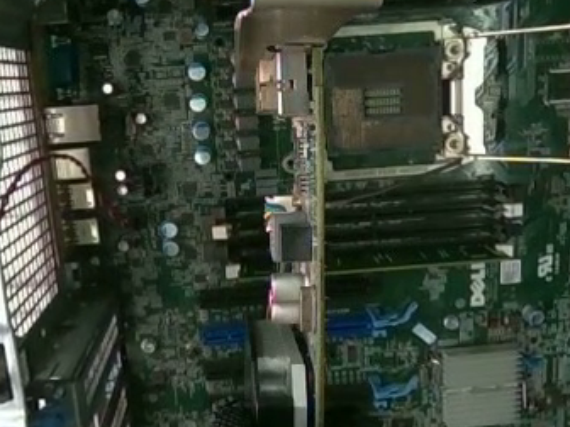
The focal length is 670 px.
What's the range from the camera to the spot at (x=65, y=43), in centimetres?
About 31.6 centimetres
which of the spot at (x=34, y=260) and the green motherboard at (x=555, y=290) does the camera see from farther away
The green motherboard at (x=555, y=290)
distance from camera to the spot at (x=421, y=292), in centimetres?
About 36.4 centimetres
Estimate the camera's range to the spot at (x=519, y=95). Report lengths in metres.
About 0.347 metres
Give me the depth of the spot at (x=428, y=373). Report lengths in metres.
About 0.373 metres
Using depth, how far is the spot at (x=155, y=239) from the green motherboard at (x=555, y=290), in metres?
About 0.218 metres
